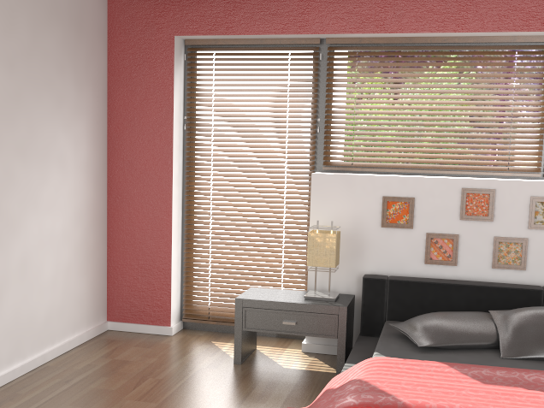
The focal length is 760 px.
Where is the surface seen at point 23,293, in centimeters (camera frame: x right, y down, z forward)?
(-146, 53, 438)

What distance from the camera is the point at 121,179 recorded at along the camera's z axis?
5404 millimetres

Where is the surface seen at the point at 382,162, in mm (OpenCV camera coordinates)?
(752, -277, 5216)

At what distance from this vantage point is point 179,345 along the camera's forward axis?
16.8 ft

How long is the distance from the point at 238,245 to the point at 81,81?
5.10 ft

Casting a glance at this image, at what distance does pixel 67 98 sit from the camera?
4.81 metres

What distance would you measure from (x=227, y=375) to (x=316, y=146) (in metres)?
1.73

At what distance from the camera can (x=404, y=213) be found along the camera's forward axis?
4.88 meters

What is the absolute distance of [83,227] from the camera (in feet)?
16.7

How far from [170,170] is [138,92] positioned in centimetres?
59

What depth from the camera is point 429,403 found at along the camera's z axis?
3.04 m

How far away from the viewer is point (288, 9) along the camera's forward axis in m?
5.06

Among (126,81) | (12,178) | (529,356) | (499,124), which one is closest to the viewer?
(529,356)

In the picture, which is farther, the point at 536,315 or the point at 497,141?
the point at 497,141

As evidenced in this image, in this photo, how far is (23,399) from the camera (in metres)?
3.95

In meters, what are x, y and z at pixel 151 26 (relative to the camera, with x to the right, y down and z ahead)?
(-0.83, -1.22, 5.27)

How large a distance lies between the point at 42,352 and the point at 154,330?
984 mm

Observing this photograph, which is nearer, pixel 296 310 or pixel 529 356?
pixel 529 356

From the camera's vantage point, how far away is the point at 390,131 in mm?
5197

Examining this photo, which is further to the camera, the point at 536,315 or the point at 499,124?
the point at 499,124

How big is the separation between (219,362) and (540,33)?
9.37 feet

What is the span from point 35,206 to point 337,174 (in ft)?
6.27

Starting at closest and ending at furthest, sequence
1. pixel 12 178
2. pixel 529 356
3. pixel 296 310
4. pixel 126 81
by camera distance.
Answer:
pixel 529 356 < pixel 12 178 < pixel 296 310 < pixel 126 81
